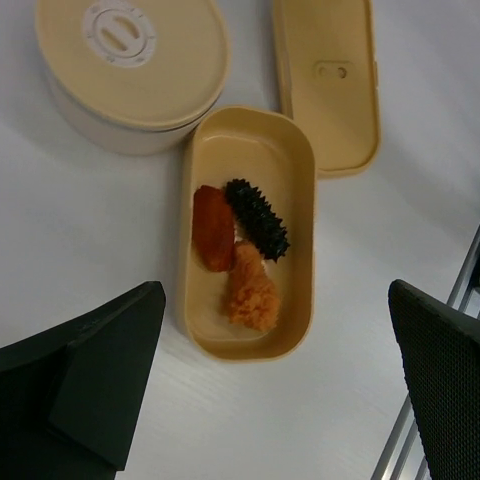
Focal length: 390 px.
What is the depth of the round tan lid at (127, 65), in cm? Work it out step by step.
Real size ≈ 10.6 cm
Endpoints: (48, 65), (228, 65)
Apparent size = 228 - 48 = 180 px
Distance = focal length · real size / apparent size = 390 · 10.6 / 180 = 23.0 cm
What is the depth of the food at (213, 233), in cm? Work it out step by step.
Real size ≈ 6.4 cm
Endpoints: (213, 187), (213, 271)
Apparent size = 271 - 187 = 84 px
Distance = focal length · real size / apparent size = 390 · 6.4 / 84 = 29.7 cm
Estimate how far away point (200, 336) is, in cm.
29.6
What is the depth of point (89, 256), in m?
0.28
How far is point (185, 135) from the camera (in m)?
0.28
